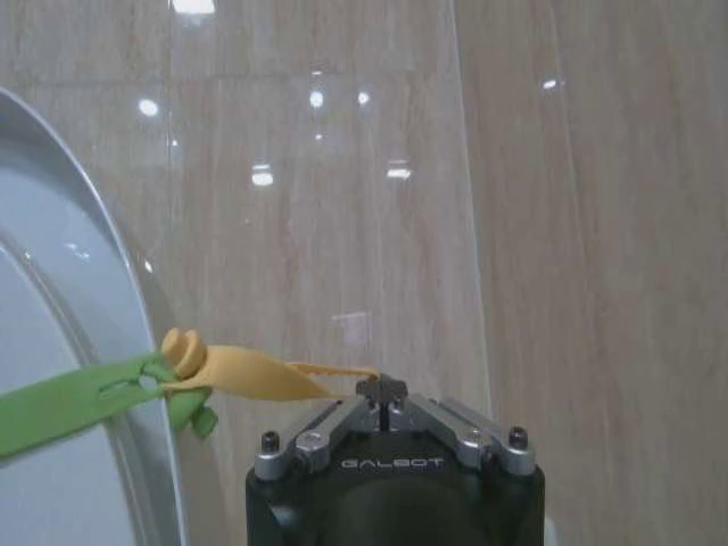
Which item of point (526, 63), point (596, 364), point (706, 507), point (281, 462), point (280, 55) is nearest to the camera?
point (281, 462)

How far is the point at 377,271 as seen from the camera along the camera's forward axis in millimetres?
591

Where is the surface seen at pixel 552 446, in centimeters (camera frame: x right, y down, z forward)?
(23.1, 15.9, 47.1)

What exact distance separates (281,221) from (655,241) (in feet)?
1.573

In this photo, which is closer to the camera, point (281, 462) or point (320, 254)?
point (281, 462)

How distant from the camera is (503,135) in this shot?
0.565m

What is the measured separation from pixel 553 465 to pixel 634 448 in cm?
14.6

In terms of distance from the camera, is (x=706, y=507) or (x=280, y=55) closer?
(x=706, y=507)

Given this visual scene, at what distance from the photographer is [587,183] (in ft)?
1.253

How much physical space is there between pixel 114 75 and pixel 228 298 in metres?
0.347

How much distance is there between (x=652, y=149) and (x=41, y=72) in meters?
0.839

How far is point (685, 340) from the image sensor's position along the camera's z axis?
0.281 metres

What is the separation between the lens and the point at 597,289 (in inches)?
14.80

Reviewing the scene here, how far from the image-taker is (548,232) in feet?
1.500

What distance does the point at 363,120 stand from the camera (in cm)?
63.7

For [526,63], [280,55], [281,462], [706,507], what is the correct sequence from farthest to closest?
1. [280,55]
2. [526,63]
3. [706,507]
4. [281,462]

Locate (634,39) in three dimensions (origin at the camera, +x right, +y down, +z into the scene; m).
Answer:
(0.224, -0.154, 0.315)

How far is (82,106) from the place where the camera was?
59.5cm

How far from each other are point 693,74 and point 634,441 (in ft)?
0.763

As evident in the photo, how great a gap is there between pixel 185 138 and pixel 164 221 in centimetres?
11.0

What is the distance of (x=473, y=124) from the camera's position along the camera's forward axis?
0.646m

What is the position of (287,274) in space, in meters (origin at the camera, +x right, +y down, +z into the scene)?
(-0.131, -0.006, 0.581)

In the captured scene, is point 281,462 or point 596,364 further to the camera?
point 596,364
